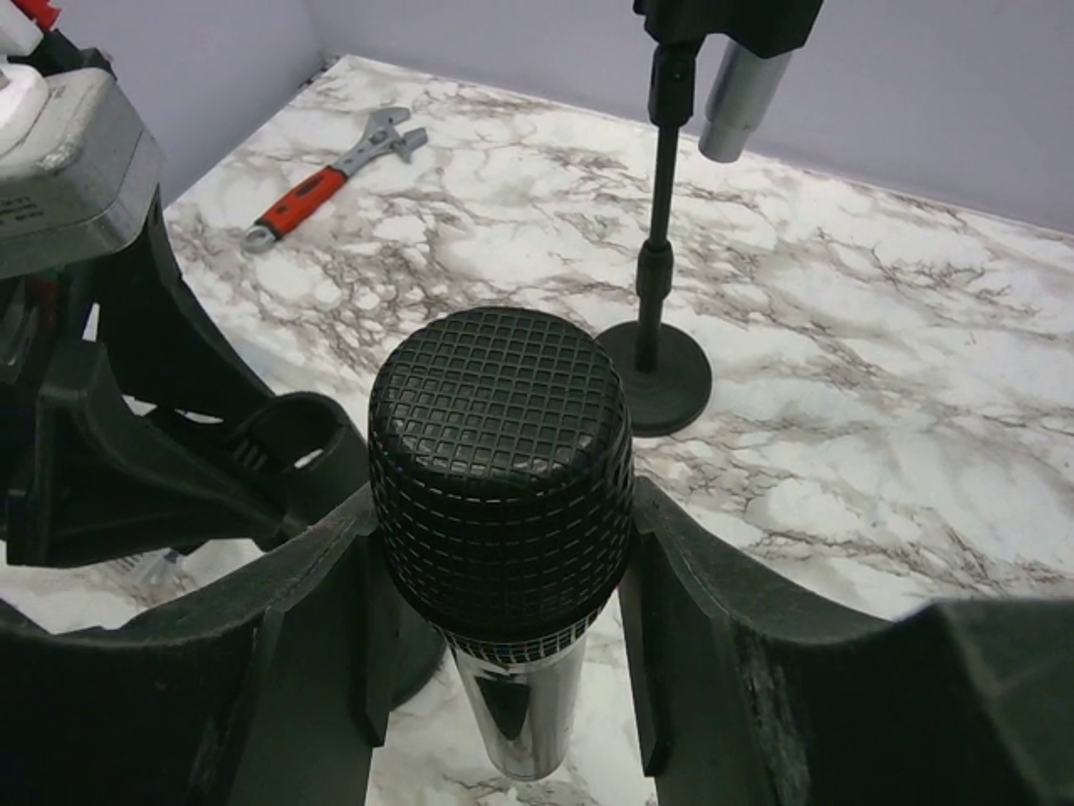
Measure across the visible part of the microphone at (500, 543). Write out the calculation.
Physical size ≈ 4.0 cm
Endpoints: (385, 551), (631, 536)
Size in pixels = √((631 - 385)² + (551 - 536)²) = 246 px
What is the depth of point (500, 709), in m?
0.166
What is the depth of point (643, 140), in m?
0.724
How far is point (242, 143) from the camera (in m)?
0.828
